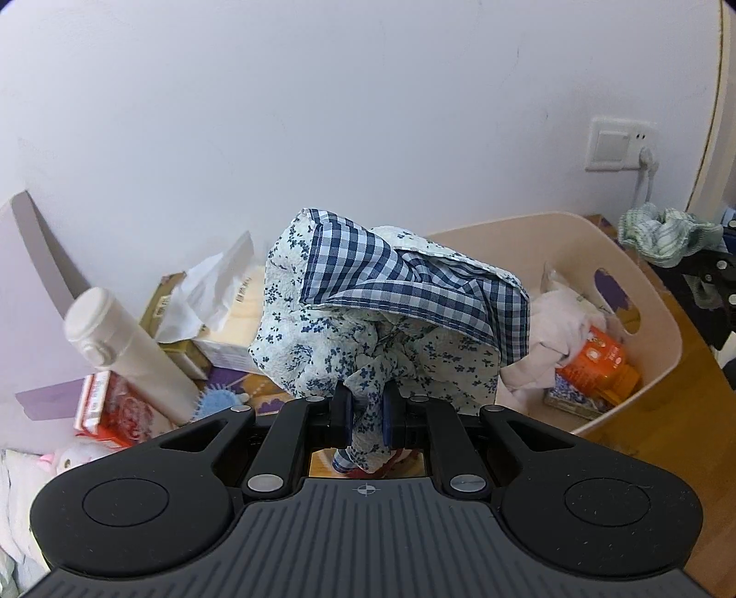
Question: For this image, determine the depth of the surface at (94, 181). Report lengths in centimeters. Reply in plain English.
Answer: In camera coordinates, the surface at (94, 181) has a depth of 30.8 cm.

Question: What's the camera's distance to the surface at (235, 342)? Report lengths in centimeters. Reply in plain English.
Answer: The surface at (235, 342) sits 34.0 cm from the camera.

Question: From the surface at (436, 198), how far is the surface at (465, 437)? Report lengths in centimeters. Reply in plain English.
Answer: The vector from the surface at (436, 198) to the surface at (465, 437) has a length of 38.2 cm.

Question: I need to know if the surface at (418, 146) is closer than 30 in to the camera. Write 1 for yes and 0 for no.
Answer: 1

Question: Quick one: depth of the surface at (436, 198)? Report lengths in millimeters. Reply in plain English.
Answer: The camera is separated from the surface at (436, 198) by 416 mm.

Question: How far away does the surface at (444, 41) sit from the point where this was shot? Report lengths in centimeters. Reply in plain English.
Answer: The camera sees the surface at (444, 41) at a depth of 26.7 cm.

